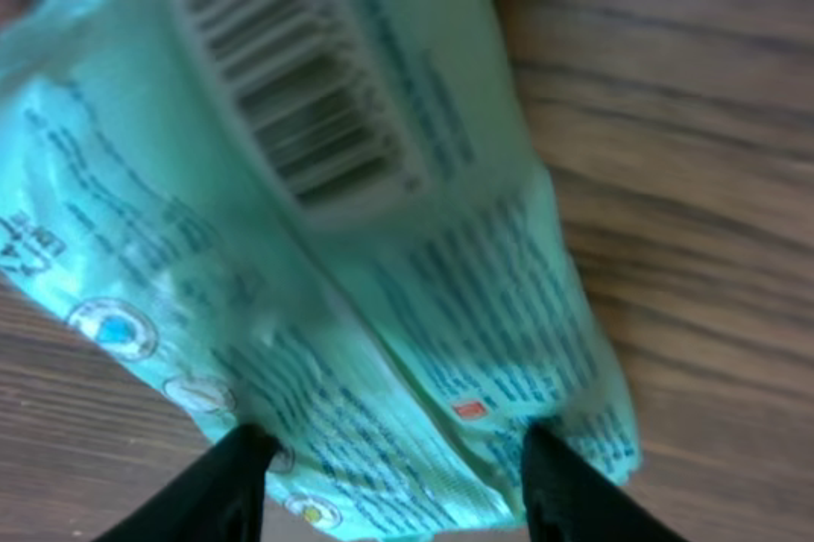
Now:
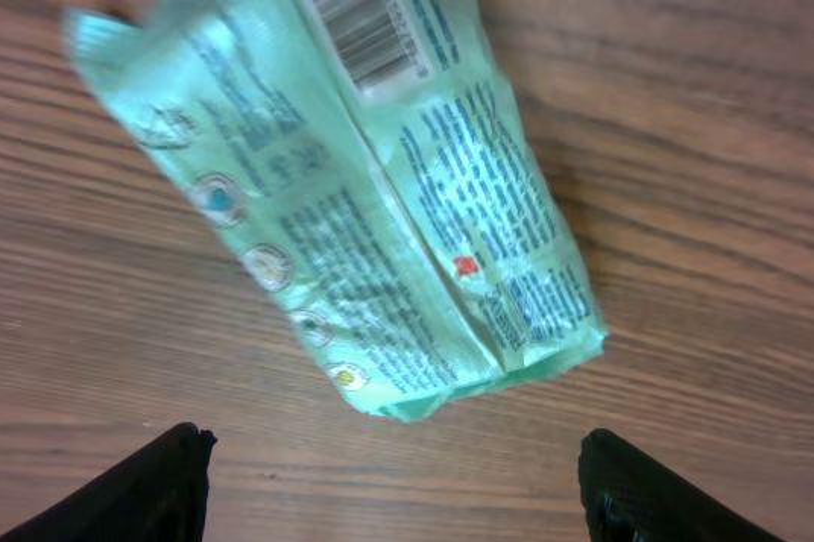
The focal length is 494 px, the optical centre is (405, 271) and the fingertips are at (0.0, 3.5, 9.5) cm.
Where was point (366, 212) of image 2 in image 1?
[329, 353]
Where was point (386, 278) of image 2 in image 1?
[361, 423]
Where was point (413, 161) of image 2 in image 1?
[396, 305]
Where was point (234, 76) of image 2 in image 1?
[99, 170]
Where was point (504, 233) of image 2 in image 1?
[528, 381]
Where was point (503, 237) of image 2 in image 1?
[525, 384]
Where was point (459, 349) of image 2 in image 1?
[457, 495]
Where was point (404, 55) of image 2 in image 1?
[382, 157]
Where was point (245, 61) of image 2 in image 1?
[111, 150]
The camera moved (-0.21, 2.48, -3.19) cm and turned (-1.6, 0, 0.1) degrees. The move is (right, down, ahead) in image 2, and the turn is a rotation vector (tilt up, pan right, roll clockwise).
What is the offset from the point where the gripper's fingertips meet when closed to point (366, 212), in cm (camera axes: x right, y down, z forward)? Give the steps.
Same point in image 1: (329, 353)
Lens distortion: small
Corrected for the turn = (329, 353) rotated by (1.6, 0, -0.1) degrees = (329, 339)
Parallax in y = 339 − 212 = 127 px
Pixels from centre = 339 − 271 = 68 px
Depth = (focal length × move down − pixels from centre × move ahead) ÷ parallax = (494 × 2.48 − 68 × (-3.19)) ÷ 127 = (1225.12 − (-216.92)) ÷ 127 = 1442.04 ÷ 127 = 11.4 cm
Right of the camera = (x − centre x) × depth ÷ focal length = (366 − 405) × 11.4 ÷ 494 = -0.9 cm
Down from the camera = (y − centre y) × depth ÷ focal length = (212 − 271) × 11.4 ÷ 494 = -1.4 cm
From the fingertips = (right, down, depth) − fingertips = (-0.9, -1.4, 11.4) − (0.0, 3.5, 9.5) = (-0.9, -4.9, 1.9) cm
Between the fingers? no
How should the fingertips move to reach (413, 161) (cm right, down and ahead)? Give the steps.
Same point in image 1: (396, 305)
Lens distortion: small
Corrected for the turn = (396, 305) rotated by (1.6, 0, -0.1) degrees = (396, 291)
Parallax in y = 291 − 161 = 130 px
Pixels from centre = 291 − 271 = 20 px
Depth = (focal length × move down − pixels from centre × move ahead) ÷ parallax = (494 × 2.48 − 20 × (-3.19)) ÷ 130 = (1225.12 − (-63.8)) ÷ 130 = 1288.92 ÷ 130 = 9.9 cm
Right of the camera = (x − centre x) × depth ÷ focal length = (413 − 405) × 9.9 ÷ 494 = 0.2 cm
Down from the camera = (y − centre y) × depth ÷ focal length = (161 − 271) × 9.9 ÷ 494 = -2.2 cm
From the fingertips = (right, down, depth) − fingertips = (0.2, -2.2, 9.9) − (0.0, 3.5, 9.5) = (0.2, -5.7, 0.4) cm
Between the fingers? no
